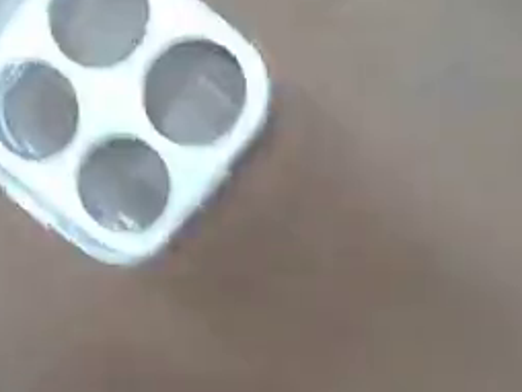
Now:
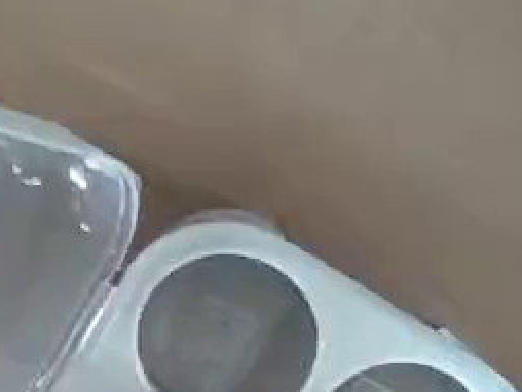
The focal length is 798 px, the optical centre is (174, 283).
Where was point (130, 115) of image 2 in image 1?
out of view
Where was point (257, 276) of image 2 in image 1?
out of view
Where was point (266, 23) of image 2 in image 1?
out of view
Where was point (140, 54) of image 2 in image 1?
out of view
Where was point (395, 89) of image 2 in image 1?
out of view
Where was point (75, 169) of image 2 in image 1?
out of view
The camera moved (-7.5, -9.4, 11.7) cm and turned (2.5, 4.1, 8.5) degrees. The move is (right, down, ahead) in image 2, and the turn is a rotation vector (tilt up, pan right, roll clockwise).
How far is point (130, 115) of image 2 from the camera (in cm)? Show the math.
Match in image 1: out of view, so can't triangulate
Estimated depth ≈ 19.8 cm
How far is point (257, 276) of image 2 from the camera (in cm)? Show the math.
Match in image 1: out of view, so can't triangulate
Estimated depth ≈ 18.8 cm
